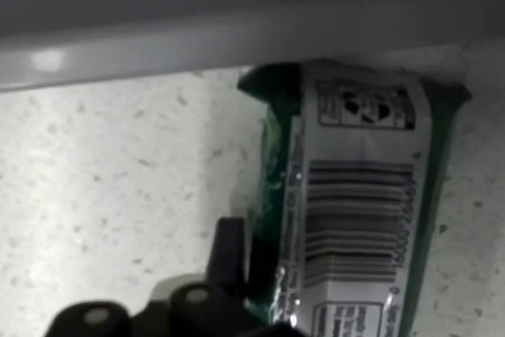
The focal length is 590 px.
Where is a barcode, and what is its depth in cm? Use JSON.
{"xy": [358, 191], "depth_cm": 13.9}
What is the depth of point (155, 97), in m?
0.151
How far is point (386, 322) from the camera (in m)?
0.151
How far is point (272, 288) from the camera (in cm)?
14.8
